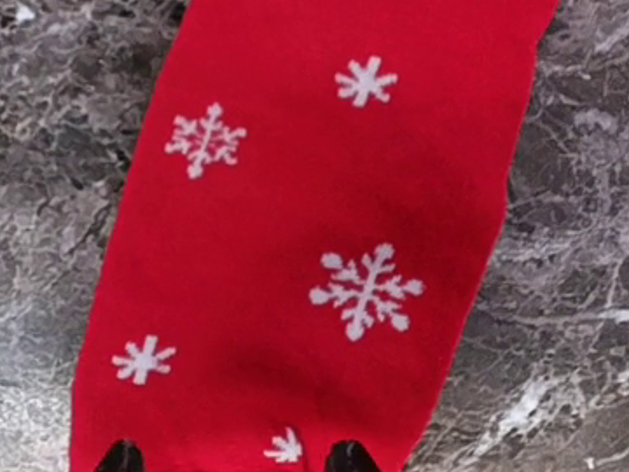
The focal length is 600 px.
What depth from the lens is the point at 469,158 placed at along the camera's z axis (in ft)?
0.407

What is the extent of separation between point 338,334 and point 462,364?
0.127ft

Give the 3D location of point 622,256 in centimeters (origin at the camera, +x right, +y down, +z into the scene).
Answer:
(8.6, 0.7, 15.3)

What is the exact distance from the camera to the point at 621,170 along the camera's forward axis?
0.149 m

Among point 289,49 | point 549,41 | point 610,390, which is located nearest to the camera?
point 289,49

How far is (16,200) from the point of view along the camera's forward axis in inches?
4.62

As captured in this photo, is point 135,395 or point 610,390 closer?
point 135,395

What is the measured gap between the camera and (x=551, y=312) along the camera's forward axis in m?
0.150

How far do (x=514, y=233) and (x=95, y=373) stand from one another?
0.337 ft

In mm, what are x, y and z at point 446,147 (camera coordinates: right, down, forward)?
(28, -18, 122)

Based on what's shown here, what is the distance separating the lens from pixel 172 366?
119 mm

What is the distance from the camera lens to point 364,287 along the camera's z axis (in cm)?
12.8

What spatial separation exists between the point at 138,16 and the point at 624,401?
17.0 cm

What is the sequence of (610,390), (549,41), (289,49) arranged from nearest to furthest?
1. (289,49)
2. (549,41)
3. (610,390)

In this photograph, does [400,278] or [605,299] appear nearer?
[400,278]

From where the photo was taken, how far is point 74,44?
11.5 cm

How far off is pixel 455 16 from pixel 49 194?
9.5 cm

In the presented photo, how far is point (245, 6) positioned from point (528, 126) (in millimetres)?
74

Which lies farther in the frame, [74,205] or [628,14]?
[628,14]

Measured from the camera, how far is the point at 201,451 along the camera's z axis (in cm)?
12.3

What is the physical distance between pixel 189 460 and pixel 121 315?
0.116 ft

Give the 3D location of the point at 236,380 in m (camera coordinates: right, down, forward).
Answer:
(-0.016, 0.030, 0.122)

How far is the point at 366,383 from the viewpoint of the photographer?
0.131m
